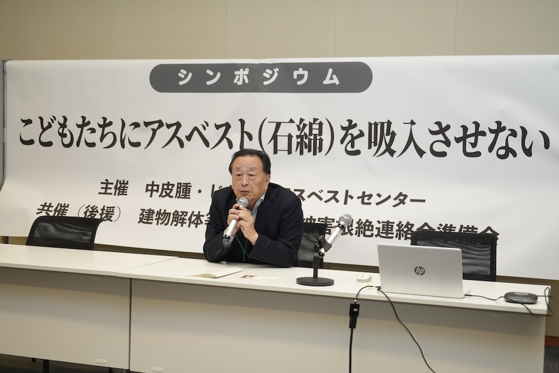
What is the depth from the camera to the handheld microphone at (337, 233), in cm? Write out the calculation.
Opposite edges: (351, 215), (318, 253)
True size across the view ≈ 21.6 cm
Size in the image = sqrt((351 - 318)^2 + (253 - 215)^2) = 50 px
Focal length ≈ 760 px
Depth = focal length * true size / size in the image = 760 * 21.6 / 50 = 328.3 cm
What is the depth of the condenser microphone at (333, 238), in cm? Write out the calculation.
Opposite edges: (351, 215), (318, 253)
True size across the view ≈ 21.8 cm
Size in the image = sqrt((351 - 318)^2 + (253 - 215)^2) = 50 px
Depth = focal length * true size / size in the image = 760 * 21.8 / 50 = 331.4 cm
